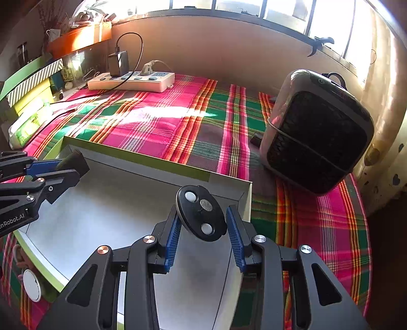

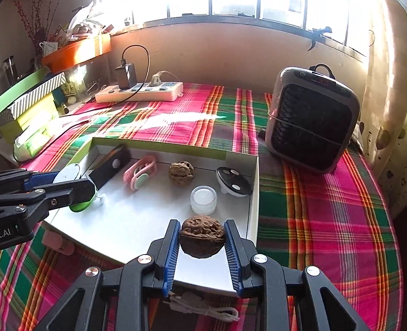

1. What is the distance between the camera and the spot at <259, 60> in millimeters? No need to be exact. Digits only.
442
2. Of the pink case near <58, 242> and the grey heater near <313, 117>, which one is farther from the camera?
grey heater
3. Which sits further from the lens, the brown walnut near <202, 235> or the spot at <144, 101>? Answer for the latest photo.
spot at <144, 101>
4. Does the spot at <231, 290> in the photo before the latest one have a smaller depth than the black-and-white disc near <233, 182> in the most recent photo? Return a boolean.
True
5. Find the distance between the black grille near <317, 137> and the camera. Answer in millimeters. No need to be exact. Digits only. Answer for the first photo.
118
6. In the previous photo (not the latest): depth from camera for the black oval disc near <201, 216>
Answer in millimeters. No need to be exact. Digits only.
107
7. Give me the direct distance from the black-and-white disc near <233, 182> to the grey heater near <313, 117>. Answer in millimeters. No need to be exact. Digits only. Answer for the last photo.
126
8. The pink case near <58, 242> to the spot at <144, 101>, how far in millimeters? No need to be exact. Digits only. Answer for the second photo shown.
366
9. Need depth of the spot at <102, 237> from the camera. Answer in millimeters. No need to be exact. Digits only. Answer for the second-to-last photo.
116
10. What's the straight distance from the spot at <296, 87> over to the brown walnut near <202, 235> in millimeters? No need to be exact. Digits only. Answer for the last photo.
188
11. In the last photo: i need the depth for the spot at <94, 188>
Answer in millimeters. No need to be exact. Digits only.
122
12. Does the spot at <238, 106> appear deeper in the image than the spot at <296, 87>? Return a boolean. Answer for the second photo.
True
